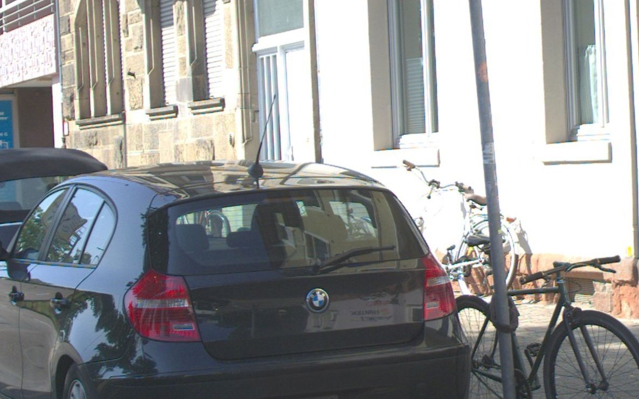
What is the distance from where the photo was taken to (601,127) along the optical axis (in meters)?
14.5

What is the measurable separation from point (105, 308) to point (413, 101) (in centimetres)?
1014

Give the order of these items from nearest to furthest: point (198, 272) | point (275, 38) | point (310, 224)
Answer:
point (198, 272)
point (310, 224)
point (275, 38)

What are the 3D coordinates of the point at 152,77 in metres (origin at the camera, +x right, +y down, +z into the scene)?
(-2.21, -1.61, 24.87)

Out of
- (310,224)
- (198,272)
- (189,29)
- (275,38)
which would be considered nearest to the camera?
(198,272)

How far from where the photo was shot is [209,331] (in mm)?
7370

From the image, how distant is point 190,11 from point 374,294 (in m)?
16.5

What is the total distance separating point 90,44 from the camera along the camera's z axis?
1100 inches

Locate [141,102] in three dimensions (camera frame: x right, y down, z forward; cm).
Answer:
(-249, -134, 2604)

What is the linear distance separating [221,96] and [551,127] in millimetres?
8509

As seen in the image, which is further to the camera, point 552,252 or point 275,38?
point 275,38

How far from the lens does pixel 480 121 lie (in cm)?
1562

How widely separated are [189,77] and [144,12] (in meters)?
1.61

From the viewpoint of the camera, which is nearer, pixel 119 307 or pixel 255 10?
pixel 119 307

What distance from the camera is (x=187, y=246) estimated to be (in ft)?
25.0

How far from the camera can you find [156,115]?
24760 millimetres

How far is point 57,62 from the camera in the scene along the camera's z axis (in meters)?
30.3

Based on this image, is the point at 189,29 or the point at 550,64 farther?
the point at 189,29

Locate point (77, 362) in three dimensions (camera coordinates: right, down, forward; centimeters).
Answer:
(-103, 69, 795)

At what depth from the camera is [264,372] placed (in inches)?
291

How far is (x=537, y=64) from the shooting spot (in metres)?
14.6

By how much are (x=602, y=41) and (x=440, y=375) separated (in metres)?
7.38

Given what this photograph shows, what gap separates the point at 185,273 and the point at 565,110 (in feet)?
24.4
